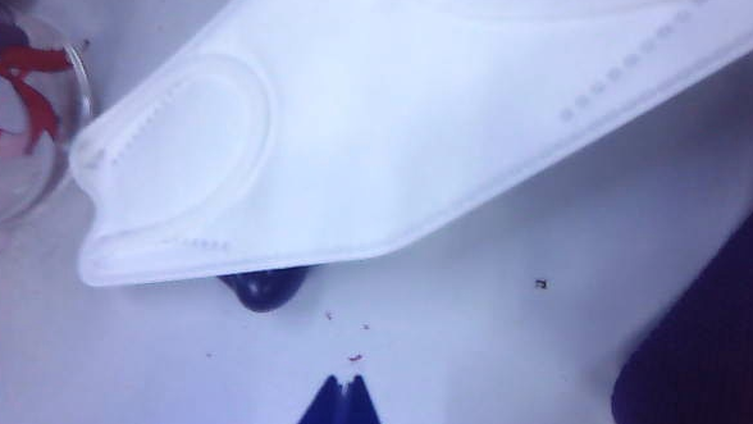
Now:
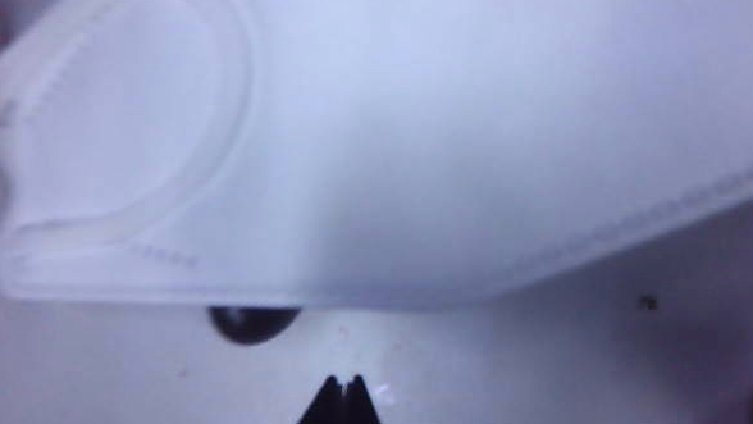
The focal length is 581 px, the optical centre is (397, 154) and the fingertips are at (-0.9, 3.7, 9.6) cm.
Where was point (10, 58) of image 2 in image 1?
[104, 120]
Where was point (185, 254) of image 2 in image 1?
[222, 240]
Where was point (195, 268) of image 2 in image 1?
[229, 248]
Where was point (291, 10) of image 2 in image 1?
[298, 82]
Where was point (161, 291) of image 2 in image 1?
[205, 267]
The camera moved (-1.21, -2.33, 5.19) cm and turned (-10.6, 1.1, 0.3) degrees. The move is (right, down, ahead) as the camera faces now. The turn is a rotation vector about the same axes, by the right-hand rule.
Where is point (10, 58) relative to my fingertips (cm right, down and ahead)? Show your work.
Match in image 1: (104, 120)
Lens distortion: small
Without the rotation = (104, 120) rotated by (10.6, -1.1, -0.3) degrees = (81, 10)
Parallax in x = 81 - 10 = 71 px
Pixels from centre = 81 - 397 = -316 px
Depth = (focal length * move right - pixels from centre * move ahead) / parallax = (581 * (-1.21) - (-316) * 5.19) / 71 = (-703.01 - (-1640.04)) / 71 = 937.03 / 71 = 13.2 cm
Right of the camera = (x - centre x) * depth / focal length = (10 - 397) * 13.2 / 581 = -8.8 cm
Down from the camera = (y - centre y) * depth / focal length = (58 - 154) * 13.2 / 581 = -2.2 cm
Offset = (right, down, depth) - fingertips = (-8.8, -2.2, 13.2) - (-0.9, 3.7, 9.6) = (-7.9, -5.9, 3.6) cm
Between the fingers? no
